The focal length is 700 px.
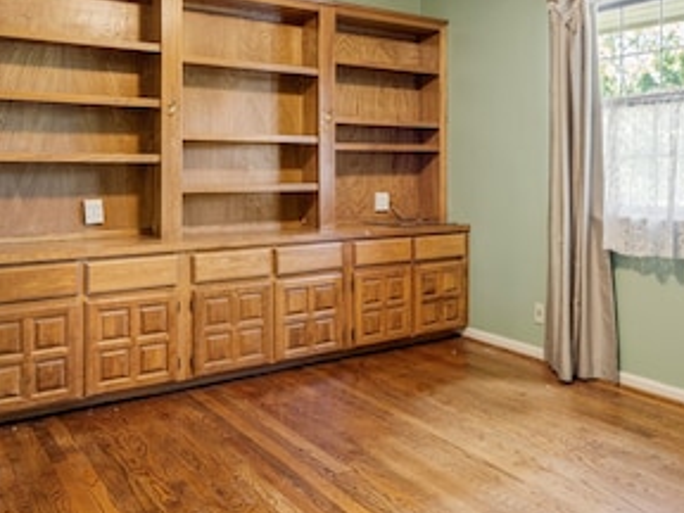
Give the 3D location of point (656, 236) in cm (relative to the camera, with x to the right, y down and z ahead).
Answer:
(164, -10, 346)

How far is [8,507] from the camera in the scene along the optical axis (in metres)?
2.84

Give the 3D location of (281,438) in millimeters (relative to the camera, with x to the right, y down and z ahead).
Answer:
(-241, 791, 3343)

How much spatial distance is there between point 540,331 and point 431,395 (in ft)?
3.24

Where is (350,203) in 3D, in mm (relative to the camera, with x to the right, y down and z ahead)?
(82, -396, 5048)

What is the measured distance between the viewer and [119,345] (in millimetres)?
3811

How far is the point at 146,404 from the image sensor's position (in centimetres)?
390

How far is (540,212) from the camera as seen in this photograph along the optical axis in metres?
4.27

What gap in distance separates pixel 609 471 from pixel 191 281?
2.30m

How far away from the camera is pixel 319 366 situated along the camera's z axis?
4.40 meters

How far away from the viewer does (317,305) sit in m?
4.33

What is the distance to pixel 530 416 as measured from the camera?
3430 mm

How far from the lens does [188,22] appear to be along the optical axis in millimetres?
4400

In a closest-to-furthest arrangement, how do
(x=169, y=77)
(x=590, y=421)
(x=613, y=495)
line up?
(x=613, y=495)
(x=590, y=421)
(x=169, y=77)

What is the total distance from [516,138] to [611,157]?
2.69 ft

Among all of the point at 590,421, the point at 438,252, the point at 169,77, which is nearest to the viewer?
the point at 590,421

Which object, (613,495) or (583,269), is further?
(583,269)

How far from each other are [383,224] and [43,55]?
7.66 feet

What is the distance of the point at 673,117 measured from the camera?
3.34m

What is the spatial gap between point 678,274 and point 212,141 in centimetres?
280

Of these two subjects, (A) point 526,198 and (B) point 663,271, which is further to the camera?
(A) point 526,198

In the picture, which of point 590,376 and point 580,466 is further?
point 590,376

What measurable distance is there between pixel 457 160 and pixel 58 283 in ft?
8.70
